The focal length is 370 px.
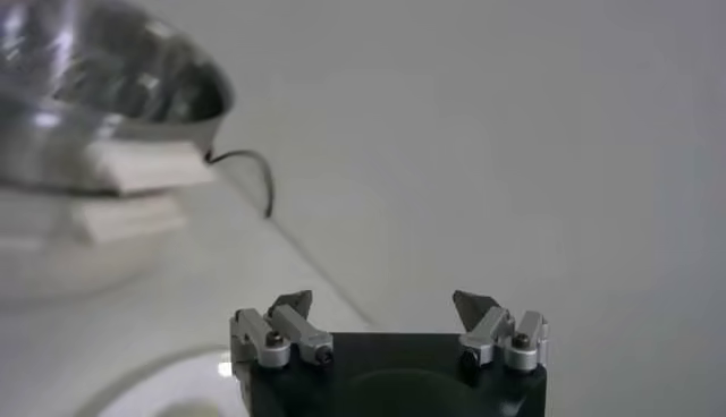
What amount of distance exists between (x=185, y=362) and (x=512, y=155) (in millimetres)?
400

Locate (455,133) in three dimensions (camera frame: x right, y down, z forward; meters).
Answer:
(0.105, -0.092, 0.444)

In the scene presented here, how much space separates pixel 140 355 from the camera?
340 mm

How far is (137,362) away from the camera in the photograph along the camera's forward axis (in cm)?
33.4

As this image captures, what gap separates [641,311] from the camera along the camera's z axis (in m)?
0.39

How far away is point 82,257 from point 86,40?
0.710 ft

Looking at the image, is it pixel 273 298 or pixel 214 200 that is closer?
pixel 273 298

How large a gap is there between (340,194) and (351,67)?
0.562 ft

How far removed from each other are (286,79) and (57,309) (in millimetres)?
374

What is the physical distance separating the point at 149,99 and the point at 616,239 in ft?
1.68

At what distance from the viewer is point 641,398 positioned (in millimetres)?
412

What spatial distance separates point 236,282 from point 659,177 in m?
0.47

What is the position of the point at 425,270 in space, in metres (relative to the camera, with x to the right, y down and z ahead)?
(0.079, 0.081, 0.502)

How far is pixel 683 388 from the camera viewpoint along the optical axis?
390mm

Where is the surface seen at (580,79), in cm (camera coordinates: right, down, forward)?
(21.1, -12.9, 36.5)

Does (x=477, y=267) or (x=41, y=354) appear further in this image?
(x=477, y=267)

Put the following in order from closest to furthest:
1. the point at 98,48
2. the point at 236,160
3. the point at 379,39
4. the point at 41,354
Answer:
1. the point at 41,354
2. the point at 98,48
3. the point at 379,39
4. the point at 236,160

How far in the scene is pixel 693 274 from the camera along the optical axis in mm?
360

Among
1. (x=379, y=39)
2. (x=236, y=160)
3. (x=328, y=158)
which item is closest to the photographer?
(x=379, y=39)

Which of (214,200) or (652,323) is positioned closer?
(652,323)

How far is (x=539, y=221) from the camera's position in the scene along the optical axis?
416 mm

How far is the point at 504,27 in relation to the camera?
15.52 inches

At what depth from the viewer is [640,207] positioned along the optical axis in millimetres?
366
